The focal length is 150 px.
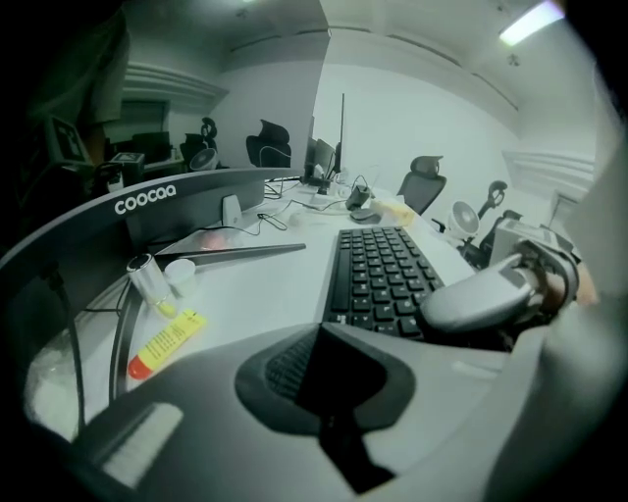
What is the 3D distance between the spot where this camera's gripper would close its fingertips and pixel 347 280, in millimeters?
63

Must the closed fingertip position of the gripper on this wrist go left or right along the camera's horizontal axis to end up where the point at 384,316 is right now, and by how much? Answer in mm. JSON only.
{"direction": "right", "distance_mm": 54}

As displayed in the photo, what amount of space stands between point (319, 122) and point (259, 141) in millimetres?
2468

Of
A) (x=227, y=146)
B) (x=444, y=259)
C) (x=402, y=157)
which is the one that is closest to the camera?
(x=227, y=146)

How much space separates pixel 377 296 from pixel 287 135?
0.261 meters

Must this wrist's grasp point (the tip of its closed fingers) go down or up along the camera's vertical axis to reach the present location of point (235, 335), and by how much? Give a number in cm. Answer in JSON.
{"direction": "down", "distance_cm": 2.0}

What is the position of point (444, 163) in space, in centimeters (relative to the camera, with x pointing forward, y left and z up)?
(165.9, -195.4, 135.2)

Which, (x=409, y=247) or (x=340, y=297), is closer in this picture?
(x=340, y=297)

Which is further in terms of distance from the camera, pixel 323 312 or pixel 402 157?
pixel 402 157

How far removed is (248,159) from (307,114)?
19.3cm

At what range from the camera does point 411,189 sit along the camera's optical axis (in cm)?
103.4

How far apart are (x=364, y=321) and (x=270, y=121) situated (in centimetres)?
25.1

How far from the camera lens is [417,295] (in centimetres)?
13.8

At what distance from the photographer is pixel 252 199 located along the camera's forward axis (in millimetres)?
330

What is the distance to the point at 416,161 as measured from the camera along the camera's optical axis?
972 millimetres

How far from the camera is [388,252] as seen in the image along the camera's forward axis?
20.9 centimetres

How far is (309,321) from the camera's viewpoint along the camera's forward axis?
13.4 cm

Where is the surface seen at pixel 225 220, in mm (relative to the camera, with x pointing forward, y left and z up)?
(256, 180, 60)

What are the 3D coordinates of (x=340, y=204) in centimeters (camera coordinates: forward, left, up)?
(48.1, -7.4, 15.6)

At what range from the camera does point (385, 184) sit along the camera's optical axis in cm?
206.0

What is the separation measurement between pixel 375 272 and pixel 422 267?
2.67 inches

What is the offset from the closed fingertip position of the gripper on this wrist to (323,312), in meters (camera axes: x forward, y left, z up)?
(0.035, 0.003, -0.010)

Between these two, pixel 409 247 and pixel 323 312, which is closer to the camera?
pixel 323 312

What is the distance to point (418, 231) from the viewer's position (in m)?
0.425

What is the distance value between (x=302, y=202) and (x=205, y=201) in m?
0.309

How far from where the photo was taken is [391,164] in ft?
6.243

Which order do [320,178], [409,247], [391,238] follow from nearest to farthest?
[409,247] → [391,238] → [320,178]
